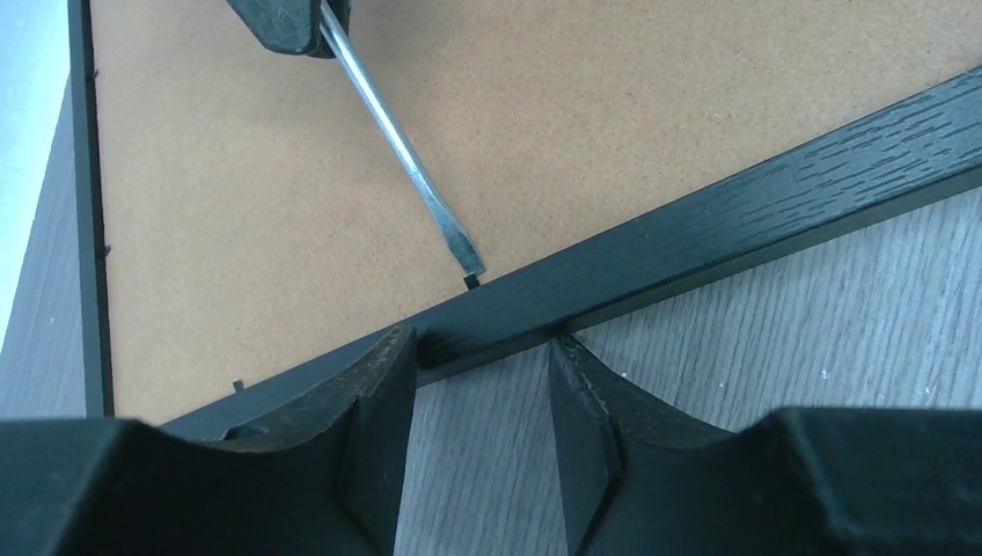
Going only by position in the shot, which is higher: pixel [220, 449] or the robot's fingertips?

the robot's fingertips

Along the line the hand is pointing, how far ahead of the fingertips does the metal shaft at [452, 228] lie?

about 2.7 cm

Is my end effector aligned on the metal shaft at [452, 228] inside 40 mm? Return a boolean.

true

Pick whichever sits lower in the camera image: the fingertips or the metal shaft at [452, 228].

the fingertips

